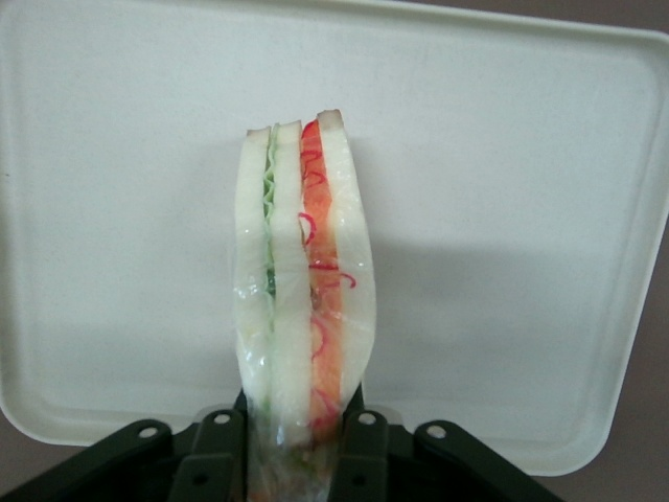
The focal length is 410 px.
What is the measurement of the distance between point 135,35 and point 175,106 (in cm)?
3.9

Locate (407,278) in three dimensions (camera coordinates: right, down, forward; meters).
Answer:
(0.041, 0.013, 0.240)

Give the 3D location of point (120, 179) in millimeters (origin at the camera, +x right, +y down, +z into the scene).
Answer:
(-121, -43, 226)

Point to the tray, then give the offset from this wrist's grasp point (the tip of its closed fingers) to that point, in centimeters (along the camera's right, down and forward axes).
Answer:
(501, 209), offset (10.6, -7.9, 6.9)

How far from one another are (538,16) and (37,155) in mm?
280

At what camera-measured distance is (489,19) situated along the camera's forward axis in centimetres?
20.8

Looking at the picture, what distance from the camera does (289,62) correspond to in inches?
8.41

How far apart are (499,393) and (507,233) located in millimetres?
104

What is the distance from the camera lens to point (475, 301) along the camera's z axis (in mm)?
244

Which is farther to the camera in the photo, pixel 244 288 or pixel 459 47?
pixel 459 47

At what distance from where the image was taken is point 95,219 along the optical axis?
0.755 feet

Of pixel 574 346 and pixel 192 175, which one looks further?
pixel 574 346

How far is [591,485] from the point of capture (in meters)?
0.28

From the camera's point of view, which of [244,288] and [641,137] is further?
[641,137]

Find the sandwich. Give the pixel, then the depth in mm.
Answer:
[303,294], 128 mm

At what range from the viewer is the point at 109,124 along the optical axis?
0.719 ft

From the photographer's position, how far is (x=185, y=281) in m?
0.24

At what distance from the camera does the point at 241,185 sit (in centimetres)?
14.3

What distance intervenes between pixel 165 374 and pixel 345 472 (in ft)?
0.65
